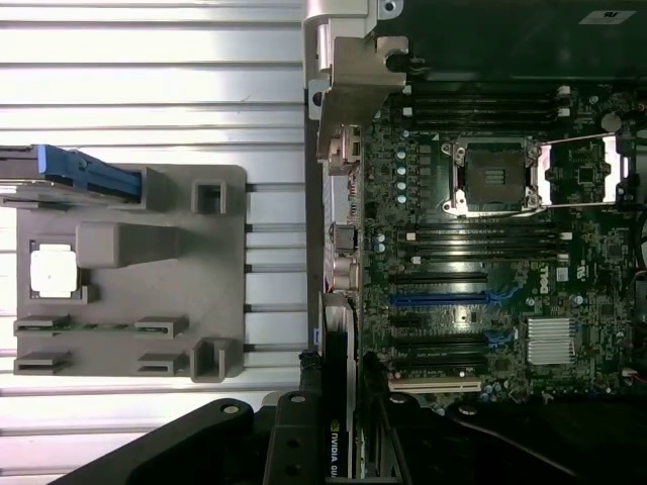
The CPU socket at [497, 172] lies at roughly 37.7 cm from the camera.
Width-wise, the CPU socket at [497, 172] comes in at 8.8 cm.
